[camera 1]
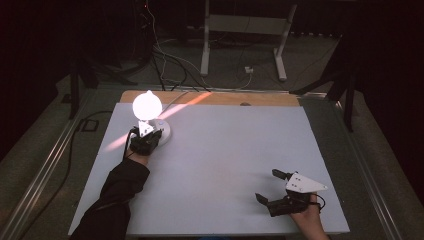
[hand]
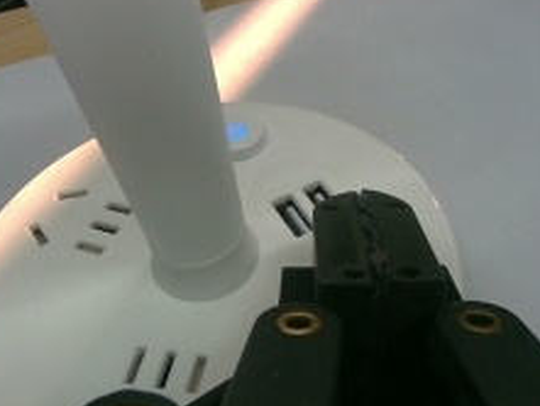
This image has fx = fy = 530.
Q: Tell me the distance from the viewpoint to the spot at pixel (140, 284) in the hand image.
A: Its depth is about 0.119 metres.
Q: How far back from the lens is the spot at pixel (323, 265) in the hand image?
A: The spot at pixel (323, 265) in the hand image sits about 0.081 metres away.
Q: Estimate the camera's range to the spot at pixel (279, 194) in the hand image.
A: I'd estimate 0.134 metres.
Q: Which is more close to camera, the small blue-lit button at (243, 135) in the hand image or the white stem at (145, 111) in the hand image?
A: I'd say the white stem.
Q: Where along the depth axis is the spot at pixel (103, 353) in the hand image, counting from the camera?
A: Roughly 0.109 metres.
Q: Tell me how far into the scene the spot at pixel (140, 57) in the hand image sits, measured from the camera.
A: I'd say 0.075 metres.
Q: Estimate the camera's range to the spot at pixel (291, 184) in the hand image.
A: Around 0.136 metres.
